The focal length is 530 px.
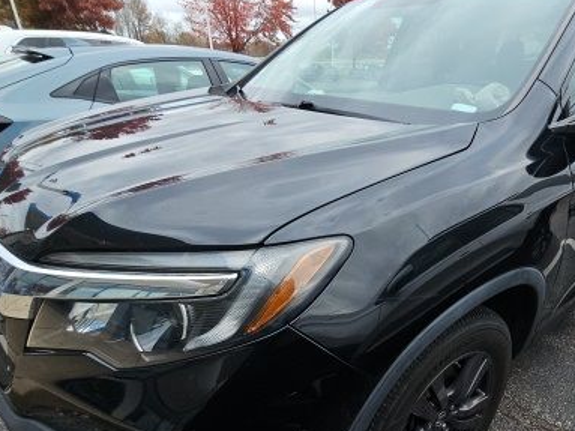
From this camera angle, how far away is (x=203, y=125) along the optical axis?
6.27ft

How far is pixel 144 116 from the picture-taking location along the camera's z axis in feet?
7.08

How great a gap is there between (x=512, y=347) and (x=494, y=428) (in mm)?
487

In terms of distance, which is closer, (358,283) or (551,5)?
(358,283)

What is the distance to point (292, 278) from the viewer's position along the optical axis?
3.80 ft

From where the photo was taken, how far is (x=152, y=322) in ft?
3.80

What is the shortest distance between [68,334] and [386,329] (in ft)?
2.34

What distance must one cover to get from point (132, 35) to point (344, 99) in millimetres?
56844

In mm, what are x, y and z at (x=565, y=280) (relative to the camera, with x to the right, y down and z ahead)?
(1085, 249, 1950)

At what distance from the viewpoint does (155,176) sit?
1424 millimetres

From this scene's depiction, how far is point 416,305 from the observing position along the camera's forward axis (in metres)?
1.30

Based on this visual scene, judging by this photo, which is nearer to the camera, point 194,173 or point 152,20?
point 194,173

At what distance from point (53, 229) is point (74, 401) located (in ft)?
1.31

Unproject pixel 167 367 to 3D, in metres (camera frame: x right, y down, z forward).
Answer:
(-0.25, 0.32, 1.13)

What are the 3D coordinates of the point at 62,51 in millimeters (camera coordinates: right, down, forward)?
(-1626, -1180, 4374)

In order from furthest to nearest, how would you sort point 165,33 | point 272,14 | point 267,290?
1. point 165,33
2. point 272,14
3. point 267,290

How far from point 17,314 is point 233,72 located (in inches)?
158

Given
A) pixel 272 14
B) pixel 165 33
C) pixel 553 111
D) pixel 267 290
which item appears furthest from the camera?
pixel 165 33

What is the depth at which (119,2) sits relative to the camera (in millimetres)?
30376

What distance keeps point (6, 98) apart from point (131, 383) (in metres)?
3.23

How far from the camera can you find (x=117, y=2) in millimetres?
30215

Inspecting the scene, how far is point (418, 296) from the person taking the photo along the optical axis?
4.24 ft

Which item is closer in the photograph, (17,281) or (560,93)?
(17,281)
